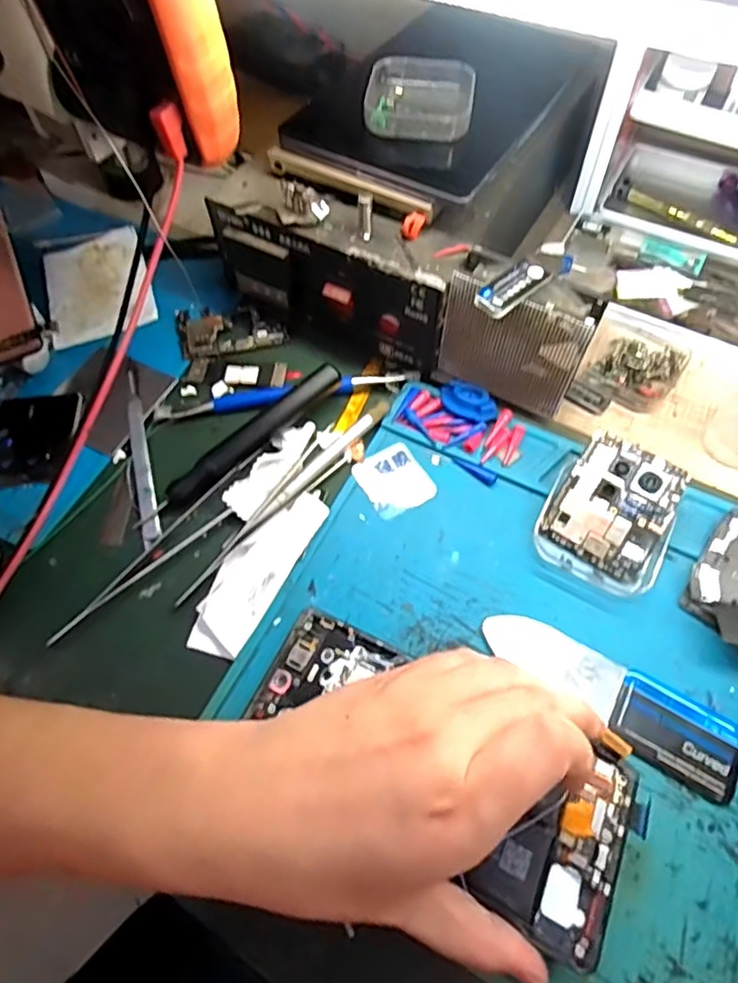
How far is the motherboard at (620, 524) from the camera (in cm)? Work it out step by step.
Opposite edges: (642, 449), (582, 578)
Real size parallel to the image plane: about 7.6 cm
Size in pixels = sqrt((642 - 582)^2 + (578 - 449)^2) = 142 px
Focal length: about 600 px
Depth = focal length * real size / size in pixels = 600 * 7.6 / 142 = 32.1 cm
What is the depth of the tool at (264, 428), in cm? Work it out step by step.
Opposite edges: (168, 503), (337, 370)
Real size parallel to the image plane: about 12.7 cm
Size in pixels = sqrt((337 - 168)^2 + (503 - 370)^2) = 215 px
Depth = focal length * real size / size in pixels = 600 * 12.7 / 215 = 35.4 cm
